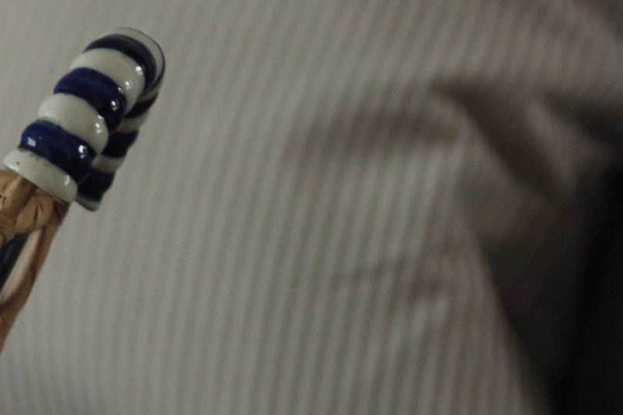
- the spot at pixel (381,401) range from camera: 891 mm
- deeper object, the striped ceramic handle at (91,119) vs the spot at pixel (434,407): the spot at pixel (434,407)
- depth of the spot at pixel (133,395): 905 mm
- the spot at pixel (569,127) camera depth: 968 mm
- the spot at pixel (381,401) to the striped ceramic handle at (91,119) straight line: 287 mm
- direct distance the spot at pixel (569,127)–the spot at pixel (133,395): 231 mm
